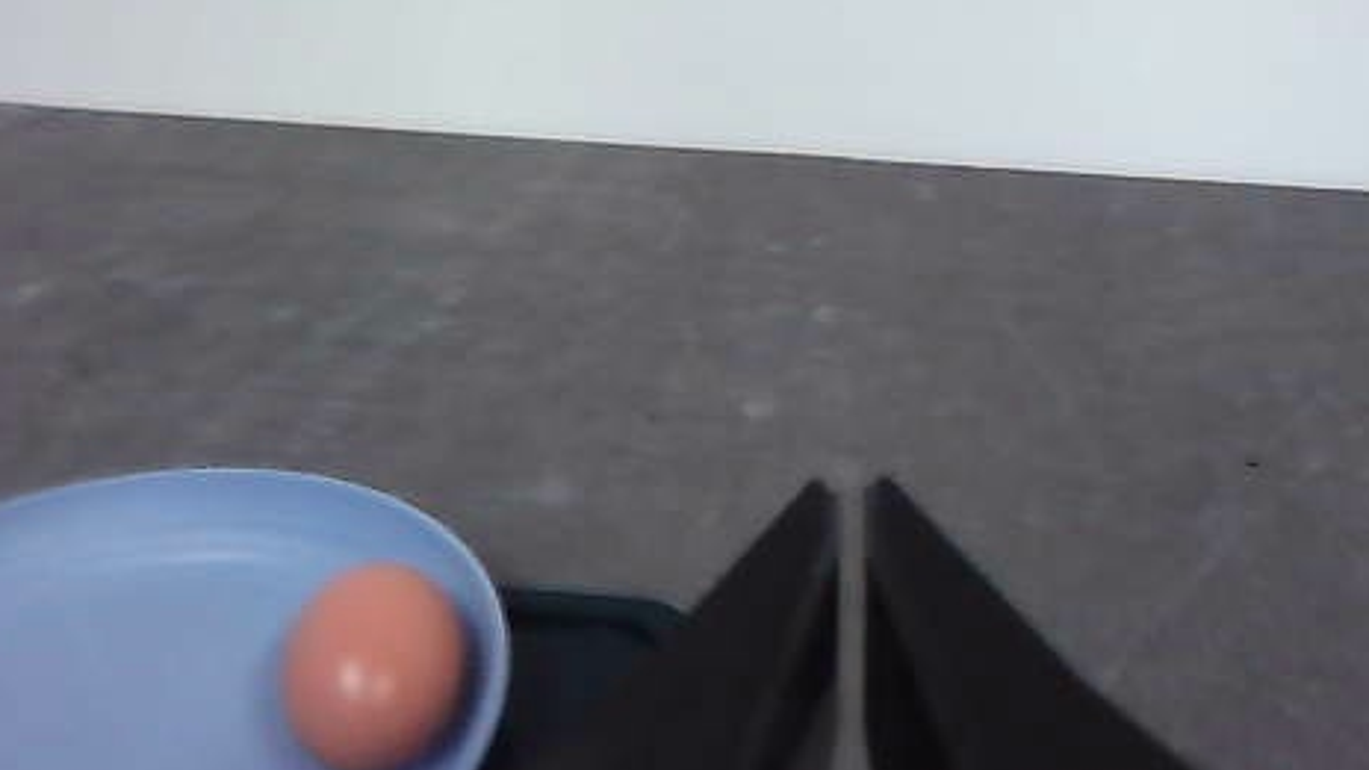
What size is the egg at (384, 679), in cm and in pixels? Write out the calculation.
Real size ~ 4.8 cm
Edges: (308, 603), (441, 736)
Size in the image = sqrt((441 - 308)**2 + (736 - 603)**2) = 188 px
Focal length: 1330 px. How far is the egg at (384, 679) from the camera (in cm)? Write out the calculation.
Depth = focal length * real size / size in the image = 1330 * 4.8 / 188 = 34.0 cm
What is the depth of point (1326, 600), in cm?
42.6
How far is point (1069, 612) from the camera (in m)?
0.42
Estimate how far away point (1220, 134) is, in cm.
74.2
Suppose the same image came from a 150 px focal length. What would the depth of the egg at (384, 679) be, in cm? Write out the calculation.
Depth = focal length * real size / size in the image = 150 * 4.8 / 188 = 3.8 cm
